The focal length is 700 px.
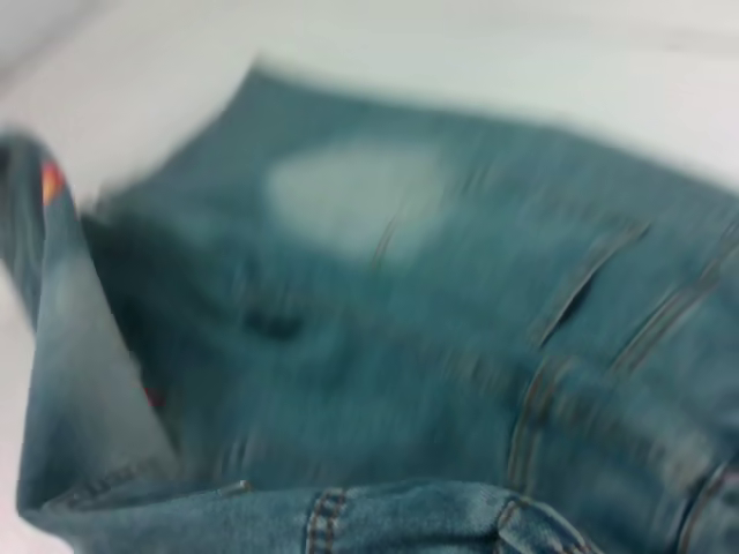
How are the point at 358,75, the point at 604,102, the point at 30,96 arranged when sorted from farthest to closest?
the point at 30,96, the point at 358,75, the point at 604,102

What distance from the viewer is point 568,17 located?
19.18 inches

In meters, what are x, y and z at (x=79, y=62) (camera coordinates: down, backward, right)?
(-0.245, -0.800, -0.338)

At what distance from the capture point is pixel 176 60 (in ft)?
2.31

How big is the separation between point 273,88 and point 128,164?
13.9 cm

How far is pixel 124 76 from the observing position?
2.383ft

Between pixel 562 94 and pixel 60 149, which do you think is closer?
pixel 562 94

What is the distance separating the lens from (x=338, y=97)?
0.54 metres

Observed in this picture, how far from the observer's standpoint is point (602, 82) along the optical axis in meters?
0.44

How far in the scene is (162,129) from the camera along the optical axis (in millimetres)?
620

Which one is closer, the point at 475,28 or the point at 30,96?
the point at 475,28

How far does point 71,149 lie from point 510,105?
426mm

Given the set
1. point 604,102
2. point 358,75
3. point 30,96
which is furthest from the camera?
point 30,96

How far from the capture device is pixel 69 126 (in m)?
0.70

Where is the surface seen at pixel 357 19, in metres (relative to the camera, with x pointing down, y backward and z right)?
(-0.227, -0.613, -0.017)

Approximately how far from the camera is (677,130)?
38.8 centimetres

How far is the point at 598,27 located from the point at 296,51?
0.877ft

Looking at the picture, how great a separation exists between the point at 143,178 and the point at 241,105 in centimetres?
10.2

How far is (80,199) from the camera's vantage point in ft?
1.94

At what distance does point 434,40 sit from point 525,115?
5.15 inches

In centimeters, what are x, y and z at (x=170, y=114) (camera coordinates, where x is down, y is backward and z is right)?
(-14.8, -63.2, -18.6)

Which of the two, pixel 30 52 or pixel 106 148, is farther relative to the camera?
pixel 30 52

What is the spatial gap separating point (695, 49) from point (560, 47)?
86 mm
